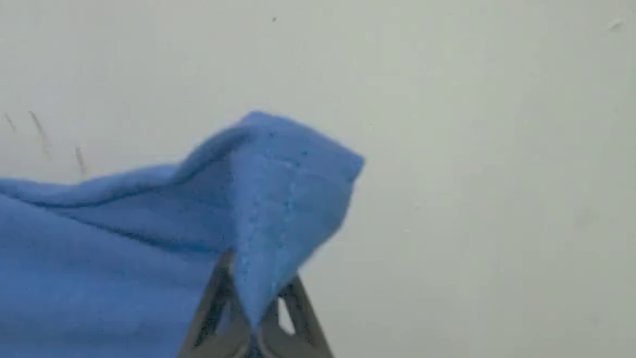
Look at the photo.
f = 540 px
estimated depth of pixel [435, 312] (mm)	232
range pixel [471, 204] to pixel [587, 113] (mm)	49
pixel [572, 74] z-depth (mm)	185
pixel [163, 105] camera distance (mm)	204
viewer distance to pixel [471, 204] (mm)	209
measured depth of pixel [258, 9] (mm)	185
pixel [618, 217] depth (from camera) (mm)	205
